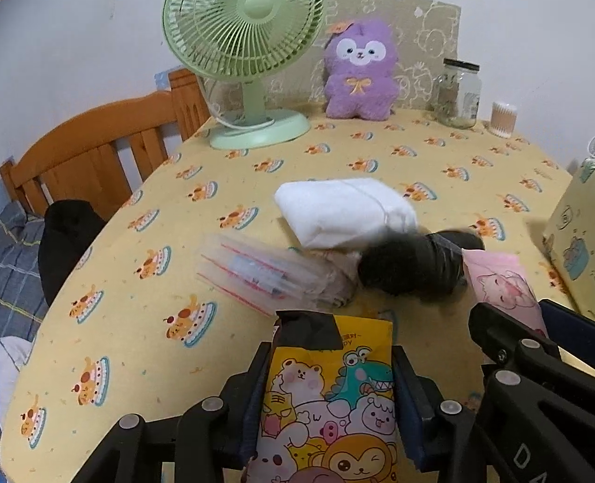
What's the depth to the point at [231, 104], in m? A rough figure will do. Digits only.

0.60

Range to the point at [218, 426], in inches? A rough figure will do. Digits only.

3

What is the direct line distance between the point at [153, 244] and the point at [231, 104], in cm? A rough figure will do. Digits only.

47

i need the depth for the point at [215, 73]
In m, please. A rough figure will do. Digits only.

0.32

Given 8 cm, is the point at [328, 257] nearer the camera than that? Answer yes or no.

no

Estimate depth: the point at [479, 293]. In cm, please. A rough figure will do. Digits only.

12

